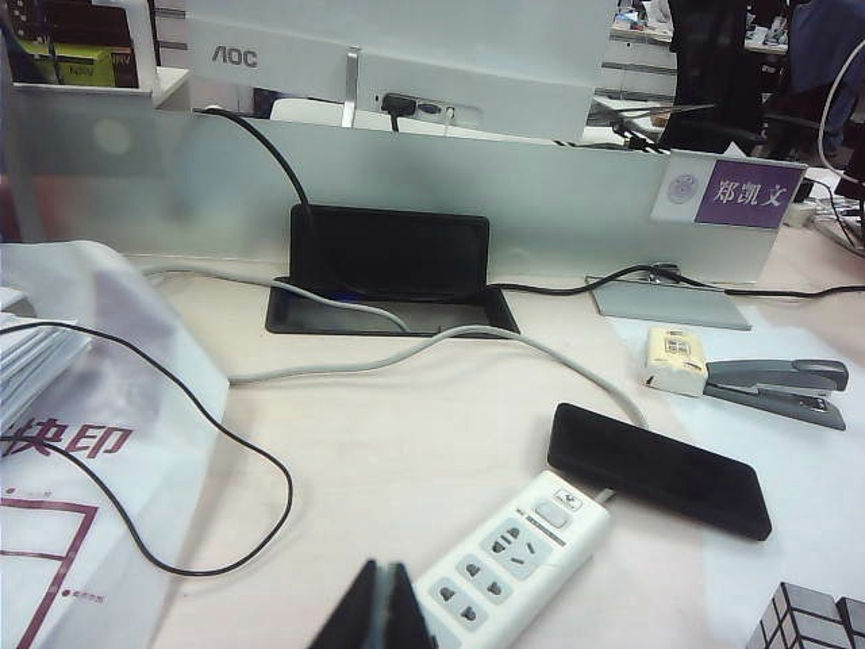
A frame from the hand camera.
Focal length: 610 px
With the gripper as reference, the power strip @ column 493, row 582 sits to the right.
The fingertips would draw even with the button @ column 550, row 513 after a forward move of 234 millimeters.
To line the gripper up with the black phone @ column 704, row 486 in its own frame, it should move 208 millimeters to the right and 260 millimeters down.
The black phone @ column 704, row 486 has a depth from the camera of 478 millimeters.
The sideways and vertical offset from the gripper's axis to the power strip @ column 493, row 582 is 37 millimeters to the right and 226 millimeters down.
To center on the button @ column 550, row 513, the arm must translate right.
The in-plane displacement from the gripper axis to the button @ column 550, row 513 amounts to 78 millimeters to the right and 228 millimeters down.
